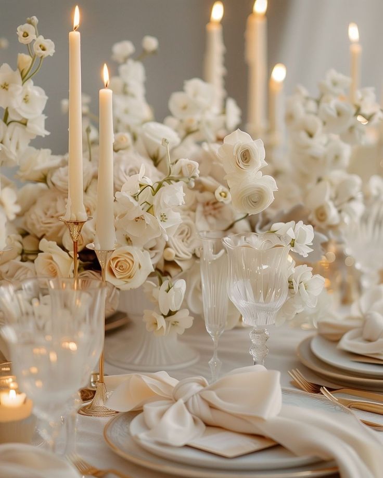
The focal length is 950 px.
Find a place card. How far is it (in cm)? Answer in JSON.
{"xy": [230, 442], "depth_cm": 98.6}
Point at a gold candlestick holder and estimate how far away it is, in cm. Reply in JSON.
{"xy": [100, 384], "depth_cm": 115.4}
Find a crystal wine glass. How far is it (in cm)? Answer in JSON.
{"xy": [214, 291], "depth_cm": 119.5}
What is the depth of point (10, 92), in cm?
125.4
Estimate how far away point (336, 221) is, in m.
1.543
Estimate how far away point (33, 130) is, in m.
1.291
